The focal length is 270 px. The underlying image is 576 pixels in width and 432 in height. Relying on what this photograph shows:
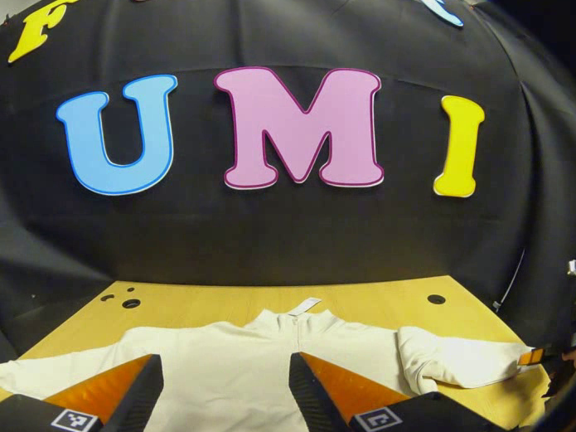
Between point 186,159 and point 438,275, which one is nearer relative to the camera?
point 186,159

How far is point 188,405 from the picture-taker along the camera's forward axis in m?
0.276

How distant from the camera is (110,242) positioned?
24.42 inches

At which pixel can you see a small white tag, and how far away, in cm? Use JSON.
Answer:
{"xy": [304, 305], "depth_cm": 61.6}

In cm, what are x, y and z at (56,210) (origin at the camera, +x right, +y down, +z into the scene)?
(-65.1, -3.9, 54.9)

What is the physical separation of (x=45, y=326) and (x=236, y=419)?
0.769m

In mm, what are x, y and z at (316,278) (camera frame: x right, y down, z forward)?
(82, 189, 708)

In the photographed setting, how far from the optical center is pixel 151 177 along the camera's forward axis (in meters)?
0.557

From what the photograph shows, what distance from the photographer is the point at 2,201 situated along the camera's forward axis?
462mm

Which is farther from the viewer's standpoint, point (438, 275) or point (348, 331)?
point (438, 275)

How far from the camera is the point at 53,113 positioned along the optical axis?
451 millimetres

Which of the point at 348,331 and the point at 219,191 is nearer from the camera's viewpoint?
the point at 348,331

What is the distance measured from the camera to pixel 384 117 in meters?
0.553

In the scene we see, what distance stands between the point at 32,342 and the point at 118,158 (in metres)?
0.768

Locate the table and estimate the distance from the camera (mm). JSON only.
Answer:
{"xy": [192, 304], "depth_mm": 604}

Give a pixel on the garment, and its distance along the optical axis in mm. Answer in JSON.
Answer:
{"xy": [234, 383], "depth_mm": 340}

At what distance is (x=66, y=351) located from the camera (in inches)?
13.55

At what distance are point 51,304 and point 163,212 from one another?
0.577 meters

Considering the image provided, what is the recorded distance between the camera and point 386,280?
28.43 inches

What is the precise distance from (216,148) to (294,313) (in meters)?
0.460
